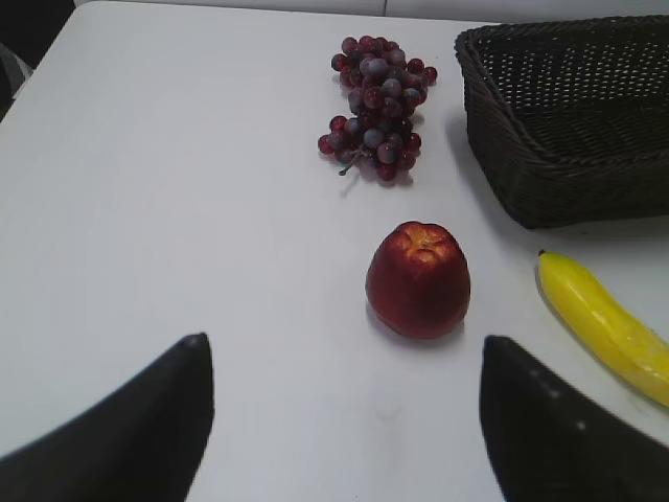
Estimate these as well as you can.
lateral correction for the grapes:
Right
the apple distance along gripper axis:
20.1 cm
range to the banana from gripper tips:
30.5 cm
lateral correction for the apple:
Right
